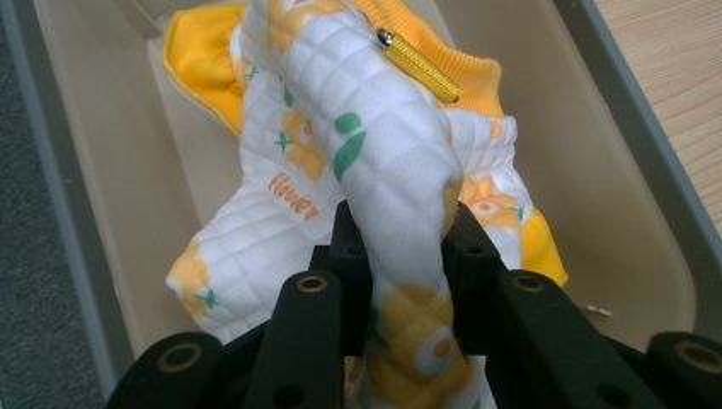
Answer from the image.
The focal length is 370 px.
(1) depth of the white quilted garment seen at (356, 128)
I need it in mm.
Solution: Roughly 78 mm.
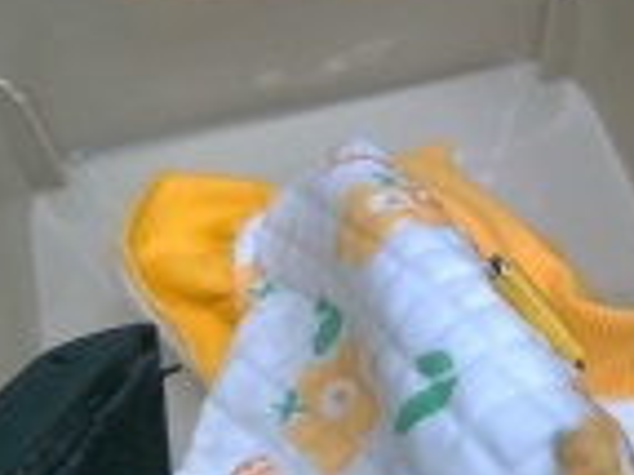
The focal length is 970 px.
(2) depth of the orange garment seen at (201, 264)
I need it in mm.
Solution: Roughly 251 mm.
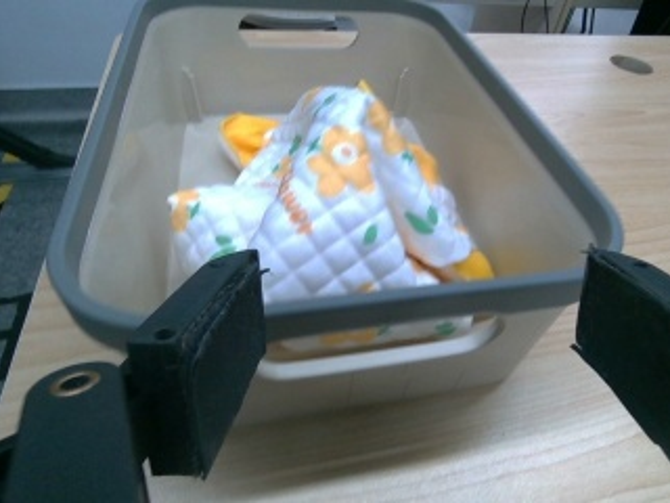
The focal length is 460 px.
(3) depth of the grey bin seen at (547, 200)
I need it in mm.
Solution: Roughly 198 mm.
